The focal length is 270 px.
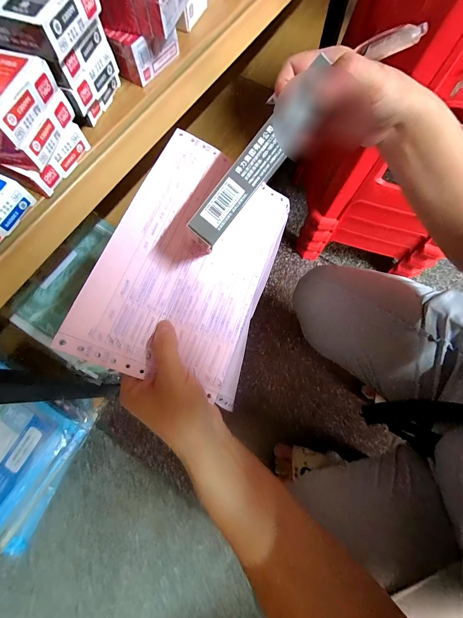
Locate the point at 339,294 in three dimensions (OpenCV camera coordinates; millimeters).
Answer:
(174, -24, 430)

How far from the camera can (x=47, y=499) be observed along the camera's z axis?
1.584 ft

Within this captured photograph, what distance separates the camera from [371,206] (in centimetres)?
53.6

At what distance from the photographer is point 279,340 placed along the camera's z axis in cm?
69.9

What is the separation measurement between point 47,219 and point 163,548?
0.686 metres

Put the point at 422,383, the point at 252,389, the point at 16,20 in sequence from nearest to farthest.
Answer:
the point at 16,20 < the point at 422,383 < the point at 252,389

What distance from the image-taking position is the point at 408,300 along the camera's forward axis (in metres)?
0.404

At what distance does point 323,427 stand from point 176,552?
420 millimetres

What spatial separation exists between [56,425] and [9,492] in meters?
0.120

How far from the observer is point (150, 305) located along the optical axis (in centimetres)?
23.7

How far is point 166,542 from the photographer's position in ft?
1.928

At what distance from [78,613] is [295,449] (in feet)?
1.739

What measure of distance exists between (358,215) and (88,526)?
88.2 centimetres

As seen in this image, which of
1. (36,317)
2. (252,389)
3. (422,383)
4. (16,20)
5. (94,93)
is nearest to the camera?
(16,20)

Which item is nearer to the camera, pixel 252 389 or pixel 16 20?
pixel 16 20

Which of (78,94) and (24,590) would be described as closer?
(78,94)

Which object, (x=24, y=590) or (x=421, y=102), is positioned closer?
(x=421, y=102)

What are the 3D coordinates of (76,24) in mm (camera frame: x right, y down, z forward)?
(-120, -220, 207)

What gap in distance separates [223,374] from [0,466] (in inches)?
16.73

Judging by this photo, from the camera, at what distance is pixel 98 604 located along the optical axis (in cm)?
52.9

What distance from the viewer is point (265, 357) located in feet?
2.242

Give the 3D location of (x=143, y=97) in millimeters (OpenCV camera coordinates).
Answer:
(-97, -232, 296)

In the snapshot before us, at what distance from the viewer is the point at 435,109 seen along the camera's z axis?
22.5 centimetres
